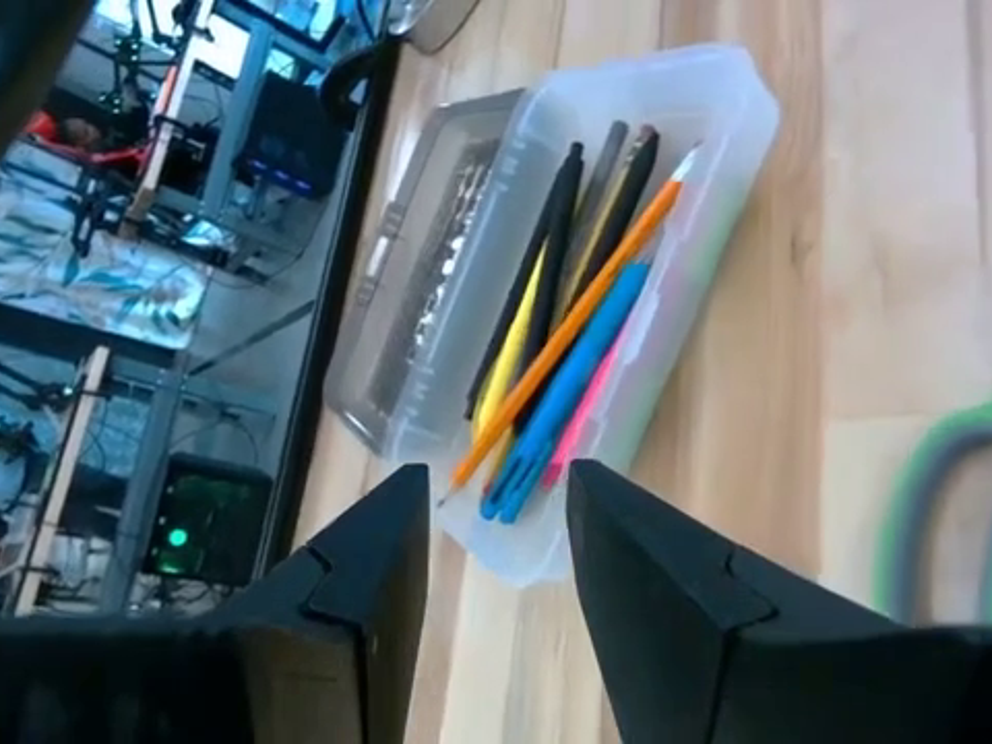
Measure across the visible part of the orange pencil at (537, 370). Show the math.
True size: about 16.4 cm
Opposite edges: (451, 486), (691, 166)
Size in the image = sqrt((691 - 451)^2 + (486 - 166)^2) = 400 px
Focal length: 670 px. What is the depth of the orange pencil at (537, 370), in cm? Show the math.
Depth = focal length * true size / size in the image = 670 * 16.4 / 400 = 27.5 cm
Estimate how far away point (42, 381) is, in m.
3.19
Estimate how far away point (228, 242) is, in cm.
382.8
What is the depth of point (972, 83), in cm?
20.0
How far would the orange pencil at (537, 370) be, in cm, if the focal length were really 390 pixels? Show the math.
Depth = focal length * true size / size in the image = 390 * 16.4 / 400 = 16.0 cm
